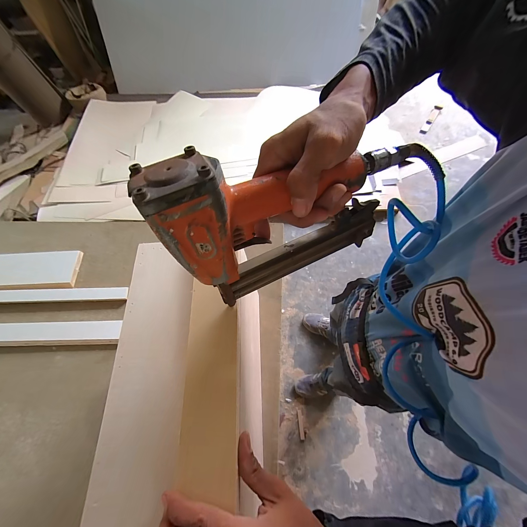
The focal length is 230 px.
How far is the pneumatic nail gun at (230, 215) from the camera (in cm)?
23.1
